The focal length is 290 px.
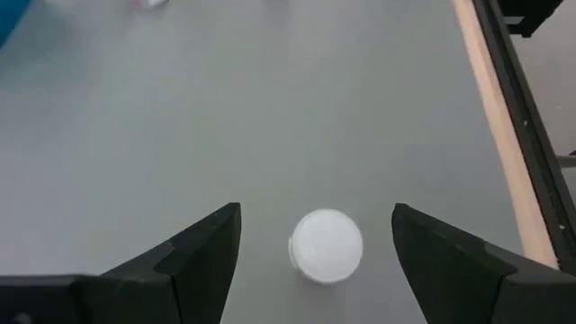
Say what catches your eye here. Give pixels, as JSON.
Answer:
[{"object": "small white-capped clear plastic bottle", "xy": [326, 247]}]

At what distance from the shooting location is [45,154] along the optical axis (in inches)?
7.48

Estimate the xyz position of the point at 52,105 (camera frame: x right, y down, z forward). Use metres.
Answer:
(-0.169, -0.042, 0.205)

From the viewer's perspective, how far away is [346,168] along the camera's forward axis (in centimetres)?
18.6

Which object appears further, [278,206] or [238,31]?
[238,31]

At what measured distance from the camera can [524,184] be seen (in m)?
0.178

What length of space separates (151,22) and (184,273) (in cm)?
24.2

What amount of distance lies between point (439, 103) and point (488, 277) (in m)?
0.172

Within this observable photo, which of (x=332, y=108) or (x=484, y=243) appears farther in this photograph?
(x=332, y=108)

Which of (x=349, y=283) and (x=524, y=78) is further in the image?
(x=524, y=78)

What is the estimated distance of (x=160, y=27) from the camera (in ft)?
0.770

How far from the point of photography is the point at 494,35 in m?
0.228

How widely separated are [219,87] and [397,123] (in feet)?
0.421

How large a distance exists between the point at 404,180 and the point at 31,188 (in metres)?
0.234

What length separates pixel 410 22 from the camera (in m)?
0.237

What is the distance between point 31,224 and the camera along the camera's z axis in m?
0.171

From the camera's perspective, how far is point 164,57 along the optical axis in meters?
0.222

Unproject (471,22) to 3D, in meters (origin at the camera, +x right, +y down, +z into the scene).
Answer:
(0.147, -0.116, 0.235)
